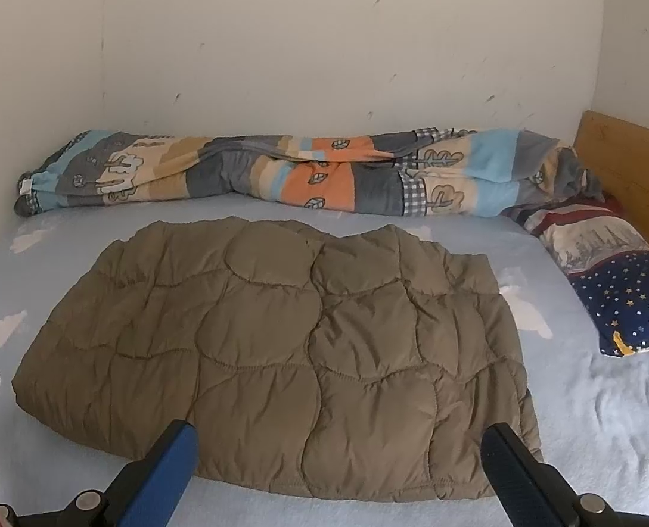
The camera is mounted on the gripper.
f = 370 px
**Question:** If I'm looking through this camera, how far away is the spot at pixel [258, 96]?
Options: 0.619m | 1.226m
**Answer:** 1.226m

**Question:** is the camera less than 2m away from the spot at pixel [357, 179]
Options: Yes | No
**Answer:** Yes

